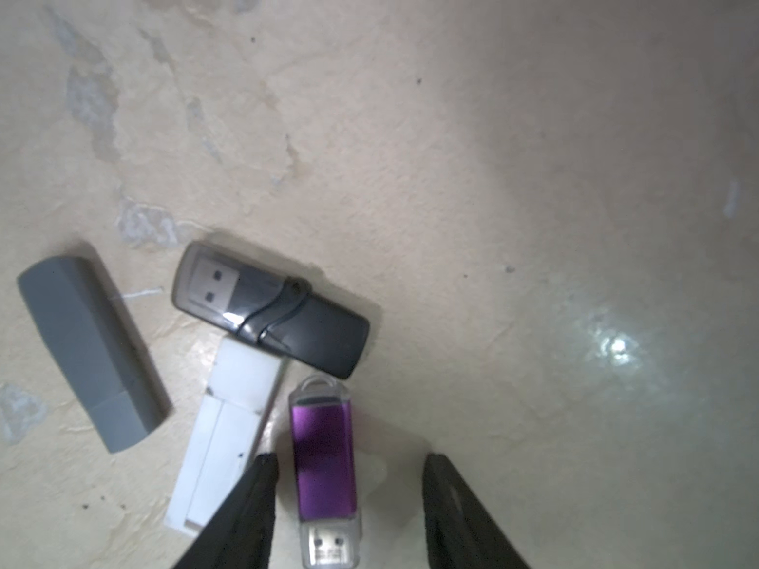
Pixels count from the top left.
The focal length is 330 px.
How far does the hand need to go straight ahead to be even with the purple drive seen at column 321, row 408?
6mm
